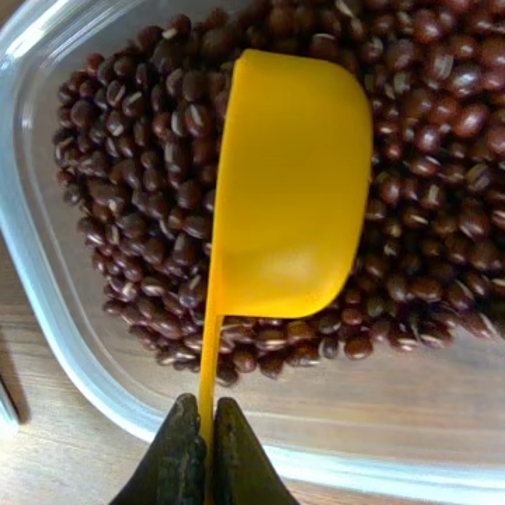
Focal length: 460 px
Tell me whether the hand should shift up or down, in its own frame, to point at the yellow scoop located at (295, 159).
up

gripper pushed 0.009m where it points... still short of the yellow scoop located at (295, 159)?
yes

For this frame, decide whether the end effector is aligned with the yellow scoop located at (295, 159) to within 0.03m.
no

